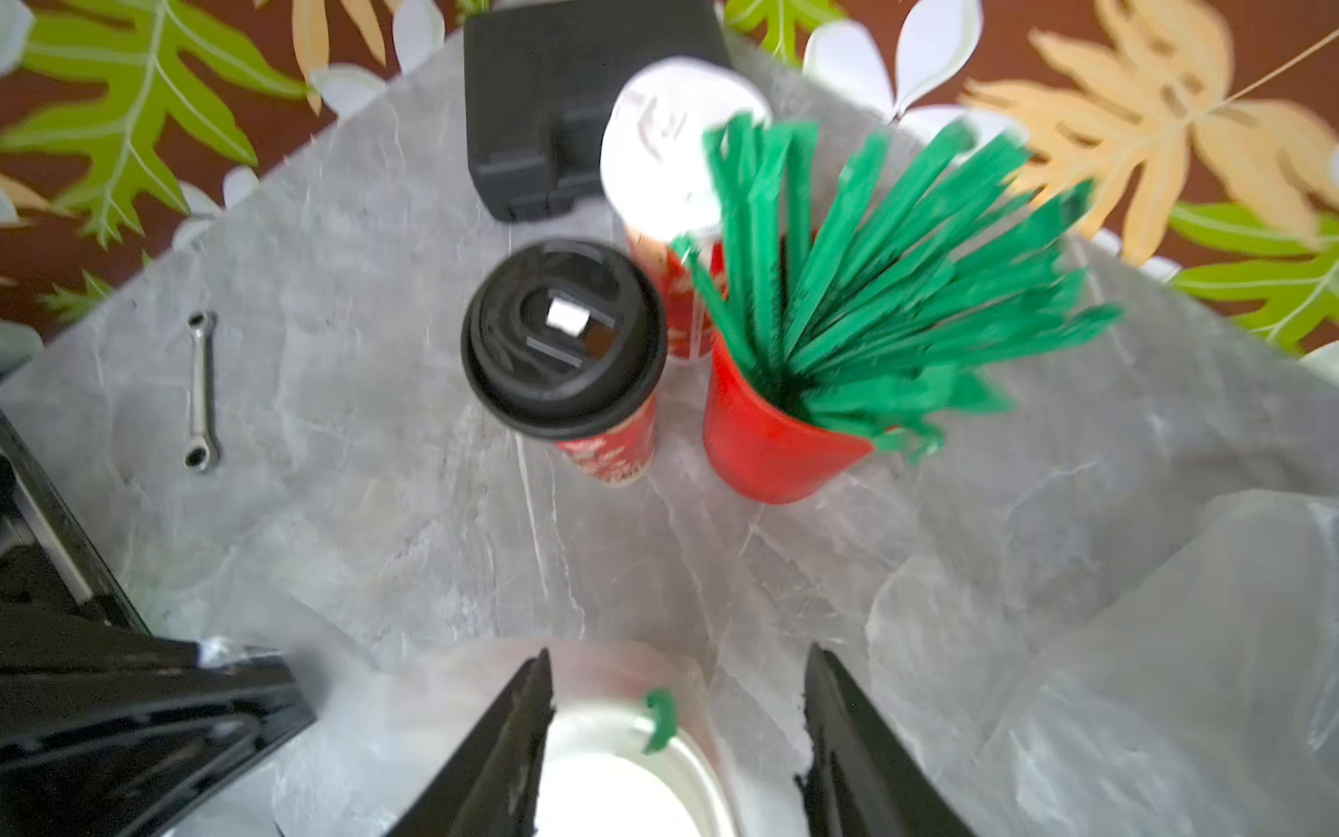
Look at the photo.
1. please estimate depth for the red straw pot near (778,457)
a. 12.4 cm b. 24.7 cm
b
2. Am I right that the black-lidded cup near (565,338) is wider than 6 cm?
a. No b. Yes
b
3. How far is the black-lidded cup near (565,338) away from the red straw pot near (778,457)?
a. 12.5 cm b. 8.0 cm
a
4. What's the distance to the white-lidded cup near (685,94) from the camera position?
a. 93.3 cm b. 23.2 cm c. 46.5 cm
b
5. In this picture, how far from the camera is the black-lidded cup near (565,338)?
a. 8.7 cm b. 19.0 cm c. 3.9 cm
b
